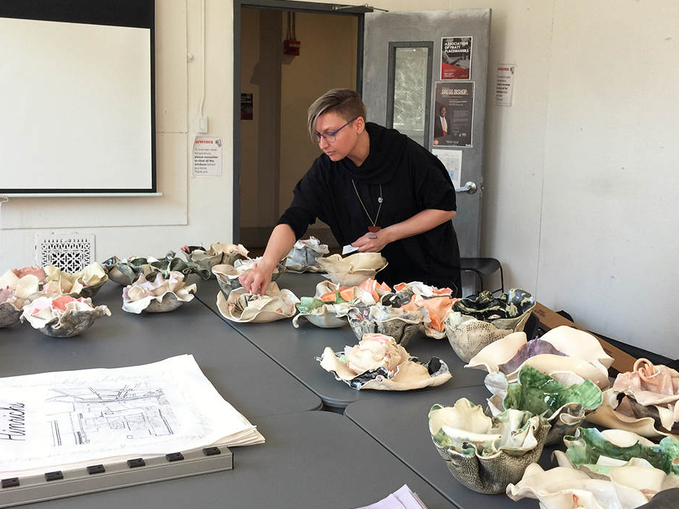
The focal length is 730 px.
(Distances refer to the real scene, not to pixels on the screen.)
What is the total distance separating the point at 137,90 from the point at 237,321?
2999 millimetres

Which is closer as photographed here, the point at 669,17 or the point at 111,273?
the point at 111,273

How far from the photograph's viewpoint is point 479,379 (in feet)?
5.15

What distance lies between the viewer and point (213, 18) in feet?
15.5

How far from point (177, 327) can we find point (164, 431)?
0.76 metres

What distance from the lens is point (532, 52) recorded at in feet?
15.2

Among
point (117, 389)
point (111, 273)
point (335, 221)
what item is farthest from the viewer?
point (335, 221)

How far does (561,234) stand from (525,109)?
0.87 meters

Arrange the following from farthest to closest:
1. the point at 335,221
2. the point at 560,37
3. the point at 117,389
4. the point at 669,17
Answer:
the point at 560,37 > the point at 669,17 > the point at 335,221 > the point at 117,389

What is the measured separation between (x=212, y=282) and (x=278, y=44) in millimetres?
5801

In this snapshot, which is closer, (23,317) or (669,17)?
(23,317)

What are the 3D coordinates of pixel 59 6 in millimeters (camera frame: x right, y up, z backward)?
(-1637, 1449, -4326)

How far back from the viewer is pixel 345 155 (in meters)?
2.82

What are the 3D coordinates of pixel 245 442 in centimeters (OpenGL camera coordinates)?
(-15, -30, -118)

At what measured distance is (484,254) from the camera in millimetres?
5173

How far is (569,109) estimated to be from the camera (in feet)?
14.2

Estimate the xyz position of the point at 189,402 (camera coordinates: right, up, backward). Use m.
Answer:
(-0.27, -0.27, -1.33)

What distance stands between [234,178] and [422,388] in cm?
365

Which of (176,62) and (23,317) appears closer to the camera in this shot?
(23,317)

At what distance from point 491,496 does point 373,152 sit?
1986 mm

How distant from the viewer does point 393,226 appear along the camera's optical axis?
2.76m

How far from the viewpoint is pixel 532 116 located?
4.66 metres

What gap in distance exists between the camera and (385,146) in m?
2.88
